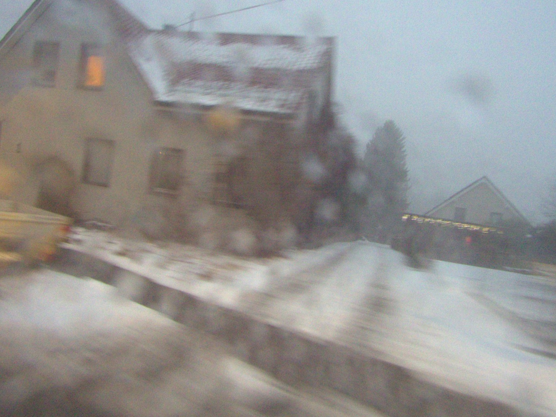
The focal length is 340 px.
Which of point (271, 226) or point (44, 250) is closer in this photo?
point (44, 250)

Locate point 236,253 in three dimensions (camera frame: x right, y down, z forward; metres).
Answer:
(-1.14, 1.19, 9.48)

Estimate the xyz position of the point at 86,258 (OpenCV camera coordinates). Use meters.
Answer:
(-4.11, 1.04, 7.40)

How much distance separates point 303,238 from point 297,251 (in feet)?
9.58

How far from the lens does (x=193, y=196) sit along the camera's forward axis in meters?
10.5

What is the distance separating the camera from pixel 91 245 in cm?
830

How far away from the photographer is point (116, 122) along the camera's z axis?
1128cm

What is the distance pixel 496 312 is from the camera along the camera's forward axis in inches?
226

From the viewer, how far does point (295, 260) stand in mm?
9574

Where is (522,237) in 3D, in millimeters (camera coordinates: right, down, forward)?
(21414, 2470, 29605)

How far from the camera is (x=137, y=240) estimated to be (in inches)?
369

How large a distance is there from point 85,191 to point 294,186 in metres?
7.14

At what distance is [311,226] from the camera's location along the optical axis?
13195 mm

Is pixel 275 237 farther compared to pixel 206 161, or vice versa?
pixel 206 161

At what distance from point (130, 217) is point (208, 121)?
6870mm

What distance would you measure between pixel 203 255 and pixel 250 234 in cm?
190

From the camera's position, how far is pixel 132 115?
11.1 m

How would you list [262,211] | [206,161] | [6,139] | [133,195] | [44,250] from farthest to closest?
[6,139] → [133,195] → [206,161] → [262,211] → [44,250]

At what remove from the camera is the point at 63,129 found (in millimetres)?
11883

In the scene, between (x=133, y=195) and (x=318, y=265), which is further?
(x=133, y=195)

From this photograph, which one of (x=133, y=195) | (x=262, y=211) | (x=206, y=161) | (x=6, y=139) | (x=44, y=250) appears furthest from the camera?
(x=6, y=139)

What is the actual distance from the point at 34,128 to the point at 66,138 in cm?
136

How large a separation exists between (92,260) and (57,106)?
7.29 meters
